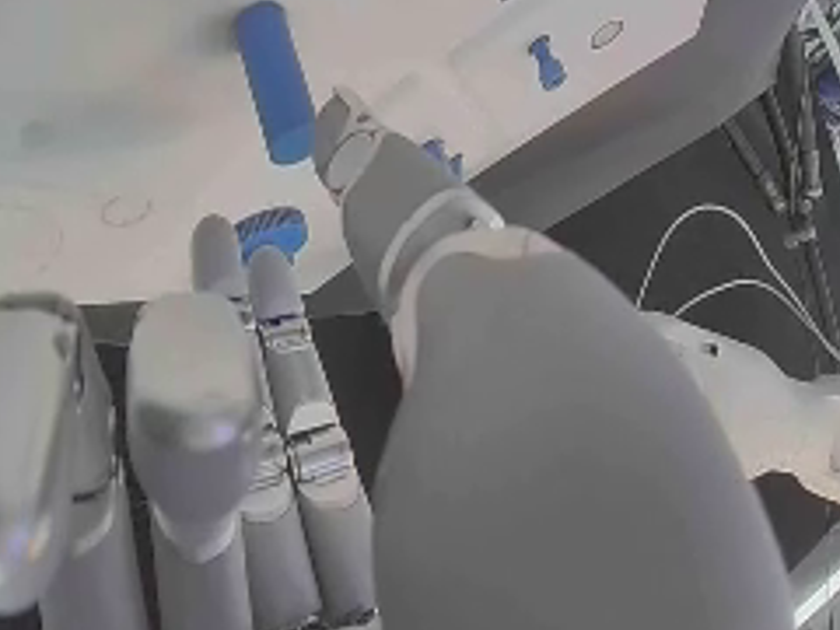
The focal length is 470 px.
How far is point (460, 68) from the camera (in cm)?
21.3
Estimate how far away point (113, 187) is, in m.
0.170
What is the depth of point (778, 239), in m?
0.621
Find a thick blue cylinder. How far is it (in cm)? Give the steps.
Position in the image: (285, 106)
Edges: (256, 6), (298, 158)
Size in pixels = √((298 − 256)² + (158 − 6)²) = 158 px
Actual size ≈ 4.2 cm
Depth = focal length × actual size ÷ size in pixels = 470 × 4.2 ÷ 158 = 12.5 cm
